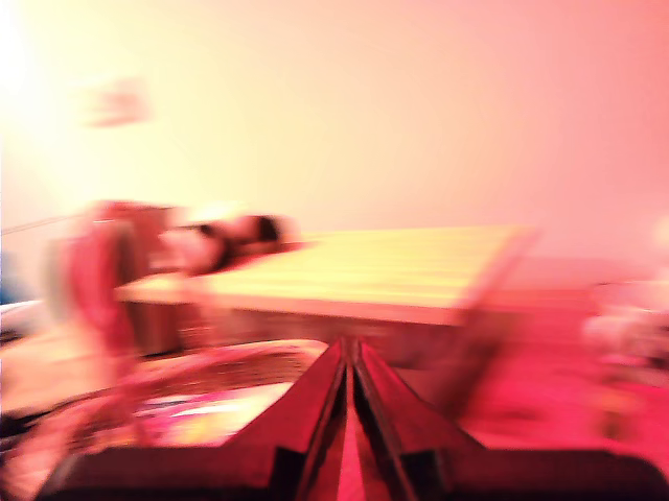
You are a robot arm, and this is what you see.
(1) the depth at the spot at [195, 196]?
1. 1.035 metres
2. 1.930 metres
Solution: 1. 1.035 metres
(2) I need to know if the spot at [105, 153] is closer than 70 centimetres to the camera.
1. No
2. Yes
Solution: 1. No
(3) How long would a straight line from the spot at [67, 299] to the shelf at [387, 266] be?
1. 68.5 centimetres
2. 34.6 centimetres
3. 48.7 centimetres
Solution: 3. 48.7 centimetres
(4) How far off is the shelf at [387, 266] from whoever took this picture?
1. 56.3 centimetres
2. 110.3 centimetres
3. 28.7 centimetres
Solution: 1. 56.3 centimetres
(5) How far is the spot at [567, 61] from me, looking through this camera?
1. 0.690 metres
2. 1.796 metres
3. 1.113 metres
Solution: 1. 0.690 metres
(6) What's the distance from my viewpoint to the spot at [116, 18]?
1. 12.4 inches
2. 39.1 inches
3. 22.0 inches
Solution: 2. 39.1 inches
